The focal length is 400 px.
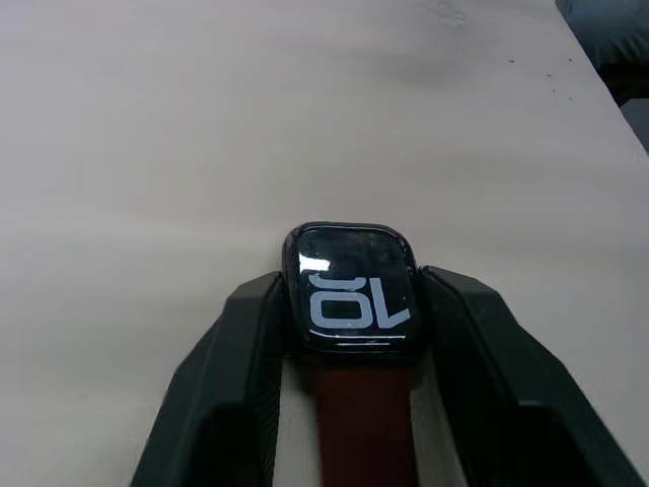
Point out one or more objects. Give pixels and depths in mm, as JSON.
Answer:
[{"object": "watch", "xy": [351, 288], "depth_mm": 93}]

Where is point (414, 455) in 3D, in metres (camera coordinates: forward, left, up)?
(0.081, -0.020, -0.042)

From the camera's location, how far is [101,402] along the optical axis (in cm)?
8.5

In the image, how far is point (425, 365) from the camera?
9.2 centimetres

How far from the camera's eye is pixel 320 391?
8.5cm

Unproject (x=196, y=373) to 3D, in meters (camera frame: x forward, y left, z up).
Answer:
(0.064, 0.020, -0.020)

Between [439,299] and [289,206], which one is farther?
[289,206]

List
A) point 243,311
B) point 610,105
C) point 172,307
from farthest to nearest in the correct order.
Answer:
point 610,105, point 172,307, point 243,311

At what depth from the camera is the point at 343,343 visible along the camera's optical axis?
84mm

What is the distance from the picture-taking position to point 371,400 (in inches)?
3.35

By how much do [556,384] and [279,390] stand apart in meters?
0.052

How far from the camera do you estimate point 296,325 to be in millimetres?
86

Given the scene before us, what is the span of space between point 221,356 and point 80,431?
0.042 m

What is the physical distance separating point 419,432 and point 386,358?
0.071 ft

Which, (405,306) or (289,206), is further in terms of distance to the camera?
(289,206)

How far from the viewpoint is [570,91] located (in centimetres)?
18.0

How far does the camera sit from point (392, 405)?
3.35 inches

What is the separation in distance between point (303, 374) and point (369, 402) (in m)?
0.016
